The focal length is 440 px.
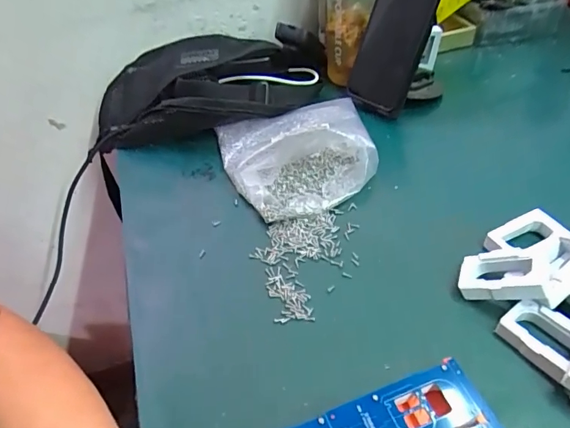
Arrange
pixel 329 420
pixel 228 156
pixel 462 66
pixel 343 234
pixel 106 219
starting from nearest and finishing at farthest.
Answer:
pixel 329 420 → pixel 343 234 → pixel 228 156 → pixel 462 66 → pixel 106 219

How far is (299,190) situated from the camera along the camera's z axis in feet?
1.461

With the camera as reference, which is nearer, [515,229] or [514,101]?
[515,229]

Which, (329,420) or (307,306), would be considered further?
(307,306)

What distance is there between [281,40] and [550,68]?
1.320ft

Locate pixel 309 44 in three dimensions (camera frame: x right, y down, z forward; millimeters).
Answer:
(32, -217, 561)

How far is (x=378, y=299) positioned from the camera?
1.207 feet

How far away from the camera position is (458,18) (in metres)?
0.634

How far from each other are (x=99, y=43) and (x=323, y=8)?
0.285 meters

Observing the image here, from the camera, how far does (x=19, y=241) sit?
2.598 feet

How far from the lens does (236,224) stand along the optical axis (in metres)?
0.429

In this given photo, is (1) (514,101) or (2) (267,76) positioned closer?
(2) (267,76)

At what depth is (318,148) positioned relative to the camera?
459 millimetres

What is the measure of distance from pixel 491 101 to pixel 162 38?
19.85 inches

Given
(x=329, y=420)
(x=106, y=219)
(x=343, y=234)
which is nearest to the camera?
(x=329, y=420)

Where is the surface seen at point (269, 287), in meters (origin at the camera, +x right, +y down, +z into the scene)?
(-0.013, 0.062, 0.371)

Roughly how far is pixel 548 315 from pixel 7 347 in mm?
376

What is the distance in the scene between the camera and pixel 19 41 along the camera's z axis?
0.552 m

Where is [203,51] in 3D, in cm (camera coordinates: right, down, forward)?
(-10.7, -21.3, 57.6)

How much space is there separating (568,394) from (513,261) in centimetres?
9.5

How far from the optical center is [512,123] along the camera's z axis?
735 millimetres

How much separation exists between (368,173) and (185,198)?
0.640ft

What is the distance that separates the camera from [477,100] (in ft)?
2.253
